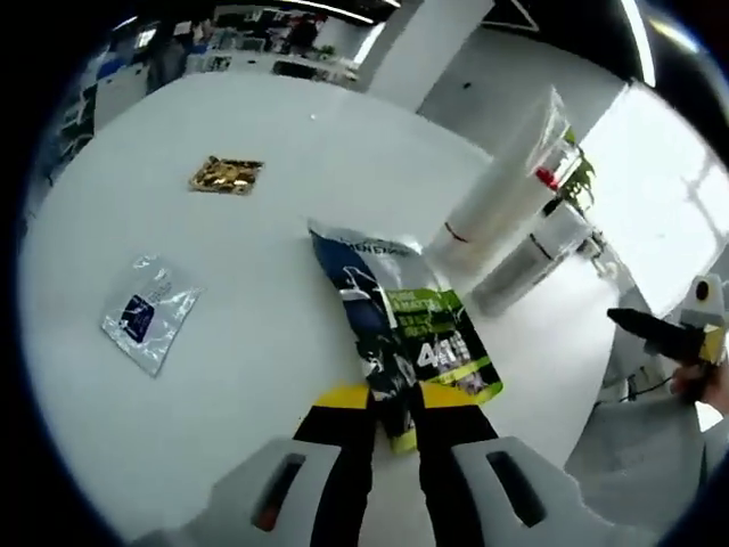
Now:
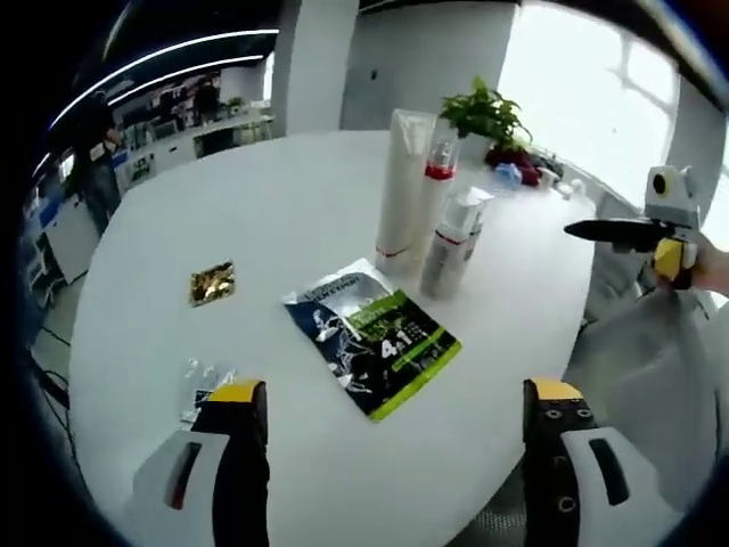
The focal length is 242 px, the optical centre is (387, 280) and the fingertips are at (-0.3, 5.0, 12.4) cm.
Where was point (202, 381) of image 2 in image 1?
[149, 285]
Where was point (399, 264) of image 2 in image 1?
[455, 256]
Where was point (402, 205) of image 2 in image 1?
[504, 189]
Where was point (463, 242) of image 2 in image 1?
[552, 260]
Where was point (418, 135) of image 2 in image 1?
[554, 126]
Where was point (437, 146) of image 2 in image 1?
[559, 152]
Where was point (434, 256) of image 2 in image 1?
[514, 262]
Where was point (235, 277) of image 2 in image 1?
[257, 180]
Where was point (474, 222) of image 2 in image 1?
[570, 246]
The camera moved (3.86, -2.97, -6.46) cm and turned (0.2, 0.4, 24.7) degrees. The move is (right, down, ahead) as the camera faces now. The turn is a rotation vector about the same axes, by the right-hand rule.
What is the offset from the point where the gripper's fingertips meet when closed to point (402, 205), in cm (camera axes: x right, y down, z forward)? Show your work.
In image 1: (504, 189)
Lens distortion: too large to triangulate
Depth by eye ≈ 23.0 cm
Right of the camera ≈ 1.5 cm
Down from the camera ≈ -7.4 cm
From the fingertips = (right, down, depth) - fingertips = (1.5, -7.4, 23.0) - (-0.3, 5.0, 12.4) = (1.8, -12.4, 10.6) cm
Between the fingers? no
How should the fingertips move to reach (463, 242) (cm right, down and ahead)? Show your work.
In image 1: (552, 260)
Lens distortion: too large to triangulate
Depth by eye ≈ 22.2 cm
Right of the camera ≈ 7.2 cm
Down from the camera ≈ -3.7 cm
From the fingertips = (right, down, depth) - fingertips = (7.2, -3.7, 22.2) - (-0.3, 5.0, 12.4) = (7.5, -8.7, 9.8) cm
Between the fingers? no
